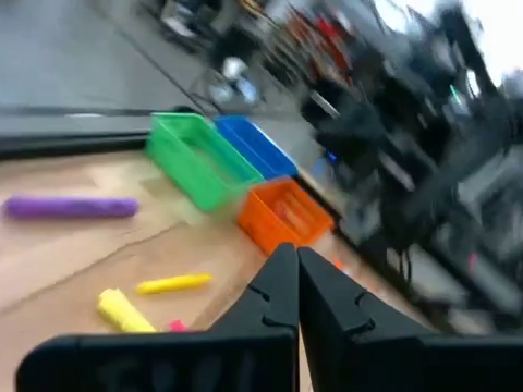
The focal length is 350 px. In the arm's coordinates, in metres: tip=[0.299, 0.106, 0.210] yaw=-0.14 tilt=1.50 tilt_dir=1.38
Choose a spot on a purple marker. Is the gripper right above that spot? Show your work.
Purple marker: at (23, 207)
Where the gripper would land: below the picture
Offset right in the picture ≈ -0.138 m
Offset up in the picture ≈ 0.168 m
Picture right, in the arm's axes = (cos(yaw), sin(yaw)) = (cos(-0.14), sin(-0.14)) = (0.990, -0.140)
Picture up, in the arm's axes = (-sin(yaw), cos(yaw)) = (0.140, 0.990)
Move = offset right × picture right + offset up × picture up = -0.138 × (0.990, -0.140) + 0.168 × (0.140, 0.990) = (-0.113, 0.186) m
Goal = tip + move = (0.299, 0.106) + (-0.113, 0.186) = (0.186, 0.292) m
Distance to move = √((-0.113)² + 0.186²) = 0.218 m
Lined up (within 0.02 m)? 0.218 ≥ 0.02, so no
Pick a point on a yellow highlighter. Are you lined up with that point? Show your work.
Yellow highlighter: at (191, 281)
Where the gripper would land: below the picture
Offset right in the picture ≈ 0.020 m
Offset up in the picture ≈ 0.197 m
Picture right, in the arm's axes = (cos(yaw), sin(yaw)) = (cos(-0.14), sin(-0.14)) = (0.990, -0.140)
Picture up, in the arm's axes = (-sin(yaw), cos(yaw)) = (0.140, 0.990)
Move = offset right × picture right + offset up × picture up = 0.020 × (0.990, -0.140) + 0.197 × (0.140, 0.990) = (0.047, 0.192) m
Goal = tip + move = (0.299, 0.106) + (0.047, 0.192) = (0.346, 0.298) m
Distance to move = √(0.047² + 0.192²) = 0.198 m
Lined up (within 0.02 m)? 0.198 ≥ 0.02, so no
